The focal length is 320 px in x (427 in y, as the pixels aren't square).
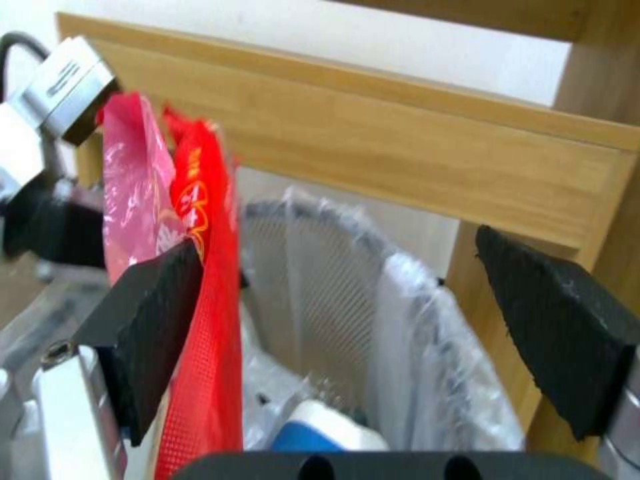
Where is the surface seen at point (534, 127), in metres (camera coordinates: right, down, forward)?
(0.179, -0.070, 0.268)

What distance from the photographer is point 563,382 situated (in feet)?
0.272

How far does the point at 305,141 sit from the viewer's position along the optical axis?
0.983ft

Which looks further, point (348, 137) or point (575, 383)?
point (348, 137)

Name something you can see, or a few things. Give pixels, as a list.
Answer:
- red wrapper (220, 300)

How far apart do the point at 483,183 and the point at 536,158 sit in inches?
1.73

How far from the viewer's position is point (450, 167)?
0.935 ft

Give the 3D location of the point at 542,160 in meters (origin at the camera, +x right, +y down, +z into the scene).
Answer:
(0.189, -0.050, 0.273)

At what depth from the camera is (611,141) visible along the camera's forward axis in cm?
26.2

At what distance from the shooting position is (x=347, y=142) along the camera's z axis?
0.293m

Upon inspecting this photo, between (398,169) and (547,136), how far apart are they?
12.4cm

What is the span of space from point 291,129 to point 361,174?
72mm

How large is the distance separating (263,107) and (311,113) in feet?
0.146

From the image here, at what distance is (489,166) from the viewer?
280mm

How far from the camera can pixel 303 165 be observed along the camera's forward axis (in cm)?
30.6

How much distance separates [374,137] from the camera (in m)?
0.289

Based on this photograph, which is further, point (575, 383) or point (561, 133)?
point (561, 133)
